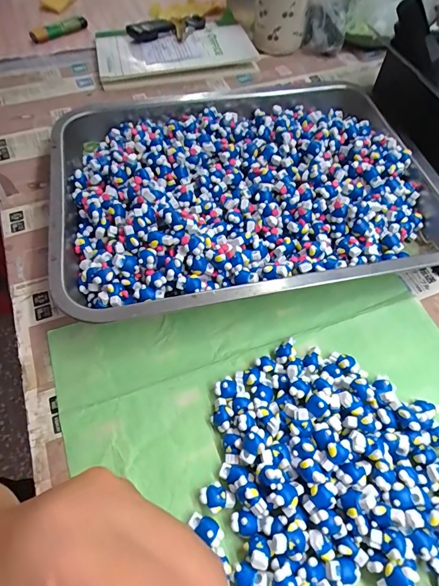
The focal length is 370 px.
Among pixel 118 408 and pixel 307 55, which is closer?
pixel 118 408

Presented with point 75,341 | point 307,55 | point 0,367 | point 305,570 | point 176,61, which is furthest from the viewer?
point 0,367

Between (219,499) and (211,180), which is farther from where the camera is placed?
(211,180)

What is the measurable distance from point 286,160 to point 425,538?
30.6 centimetres

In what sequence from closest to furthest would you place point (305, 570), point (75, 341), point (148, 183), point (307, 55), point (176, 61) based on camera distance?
point (305, 570), point (75, 341), point (148, 183), point (176, 61), point (307, 55)

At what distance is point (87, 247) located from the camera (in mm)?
302

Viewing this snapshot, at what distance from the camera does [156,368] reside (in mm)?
283

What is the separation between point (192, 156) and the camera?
0.343m

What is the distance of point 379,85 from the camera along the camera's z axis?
1.458 feet

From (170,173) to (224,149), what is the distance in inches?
2.27

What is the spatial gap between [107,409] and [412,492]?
20.3cm

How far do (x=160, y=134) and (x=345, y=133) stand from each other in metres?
0.183

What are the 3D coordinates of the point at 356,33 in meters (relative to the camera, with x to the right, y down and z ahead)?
(0.179, -0.339, 0.486)

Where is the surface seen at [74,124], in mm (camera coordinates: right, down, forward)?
(-146, -170, 374)

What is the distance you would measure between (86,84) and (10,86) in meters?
0.098

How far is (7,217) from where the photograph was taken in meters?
0.367

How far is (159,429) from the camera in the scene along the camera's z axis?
0.257 meters

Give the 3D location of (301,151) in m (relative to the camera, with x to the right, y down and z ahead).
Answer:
(0.080, -0.140, 0.367)

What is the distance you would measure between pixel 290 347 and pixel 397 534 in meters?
0.129

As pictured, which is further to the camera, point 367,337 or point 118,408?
point 367,337

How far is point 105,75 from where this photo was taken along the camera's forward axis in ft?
1.398

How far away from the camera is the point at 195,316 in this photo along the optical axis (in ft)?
1.010

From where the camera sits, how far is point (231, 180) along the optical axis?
0.349 metres
